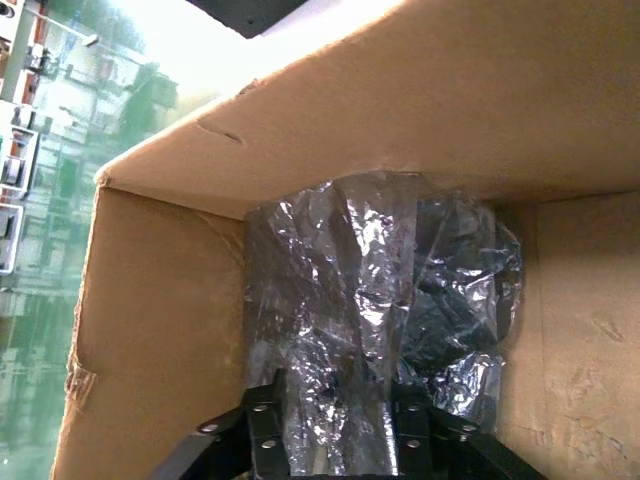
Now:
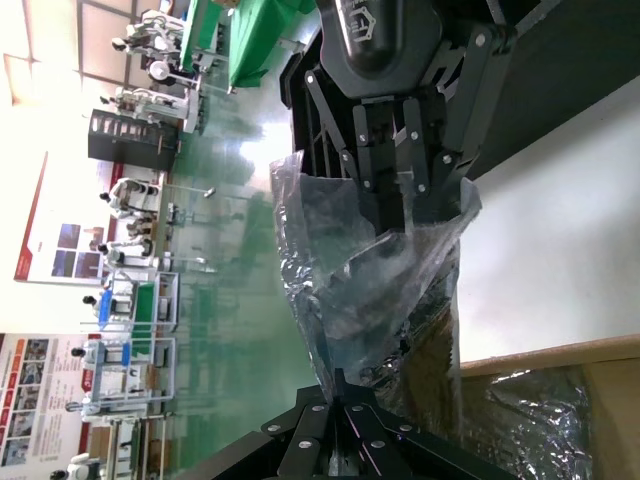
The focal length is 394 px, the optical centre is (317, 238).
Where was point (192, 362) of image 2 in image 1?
[43, 239]
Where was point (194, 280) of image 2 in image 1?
[58, 147]
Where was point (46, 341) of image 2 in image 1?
out of view
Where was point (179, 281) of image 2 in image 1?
[38, 143]
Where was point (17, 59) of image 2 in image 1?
out of view
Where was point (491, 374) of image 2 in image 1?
hidden
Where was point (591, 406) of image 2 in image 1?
[527, 271]
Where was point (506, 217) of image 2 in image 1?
out of view
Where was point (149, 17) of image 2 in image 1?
out of view
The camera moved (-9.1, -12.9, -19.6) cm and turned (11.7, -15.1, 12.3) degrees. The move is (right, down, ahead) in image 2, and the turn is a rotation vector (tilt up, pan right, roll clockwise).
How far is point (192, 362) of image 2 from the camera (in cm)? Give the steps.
Same point in image 1: (43, 239)
Lens distortion: small
With the camera's turn undone = (43, 239) rotated by (-11.7, 15.1, -12.3) degrees = (183, 358)
Disparity in x = 183 - 192 = -9 px, too small to triangulate
Depth ≈ 517.5 cm
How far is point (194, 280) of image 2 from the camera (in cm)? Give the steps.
Same point in image 1: (58, 147)
Lens distortion: small
With the camera's turn undone = (58, 147) rotated by (-11.7, 15.1, -12.3) degrees = (186, 274)
Disparity in x = 186 - 194 = -8 px, too small to triangulate
Depth ≈ 562.6 cm
